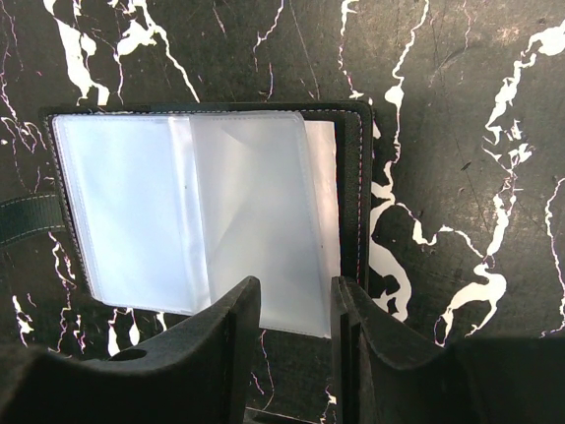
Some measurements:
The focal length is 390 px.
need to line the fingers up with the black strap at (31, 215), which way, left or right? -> left
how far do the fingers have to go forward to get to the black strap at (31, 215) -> 2.2 in
